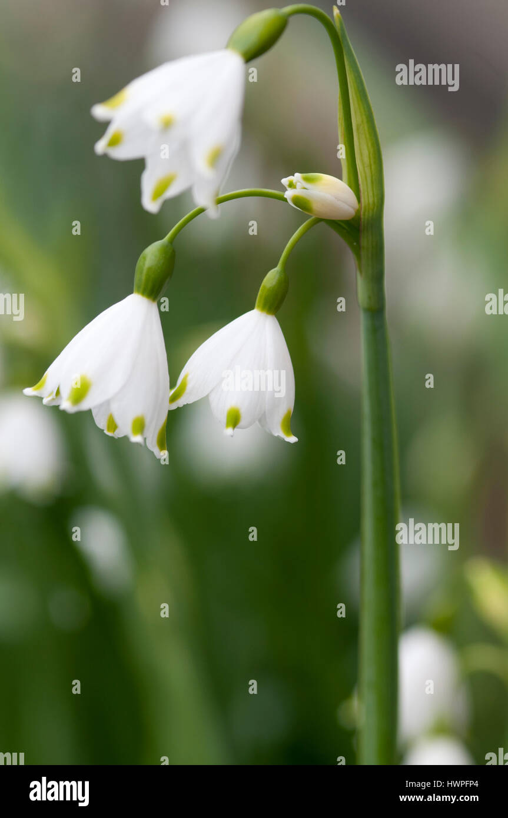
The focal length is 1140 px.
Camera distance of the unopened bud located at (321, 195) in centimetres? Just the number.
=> 14.8
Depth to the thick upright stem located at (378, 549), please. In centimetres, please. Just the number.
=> 16.2
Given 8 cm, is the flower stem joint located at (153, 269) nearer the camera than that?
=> no
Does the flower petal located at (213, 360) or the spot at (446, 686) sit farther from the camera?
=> spot at (446, 686)
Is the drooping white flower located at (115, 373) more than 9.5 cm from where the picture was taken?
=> yes
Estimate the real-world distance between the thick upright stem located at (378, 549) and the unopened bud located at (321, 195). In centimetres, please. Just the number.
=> 5.0
